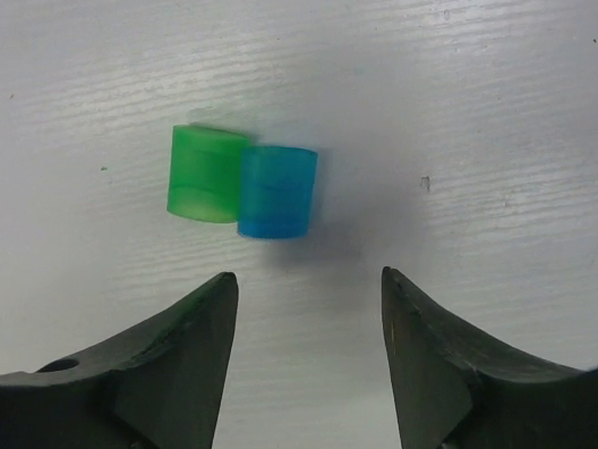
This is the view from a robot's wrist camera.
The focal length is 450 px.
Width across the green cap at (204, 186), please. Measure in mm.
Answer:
Around 23 mm across.
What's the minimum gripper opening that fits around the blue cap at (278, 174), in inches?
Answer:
Best guess: 1 in.
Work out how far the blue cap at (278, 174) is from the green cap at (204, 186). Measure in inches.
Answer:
approx 1 in
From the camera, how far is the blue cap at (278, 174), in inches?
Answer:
Around 6 in.
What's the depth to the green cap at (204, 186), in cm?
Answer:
The depth is 15 cm.
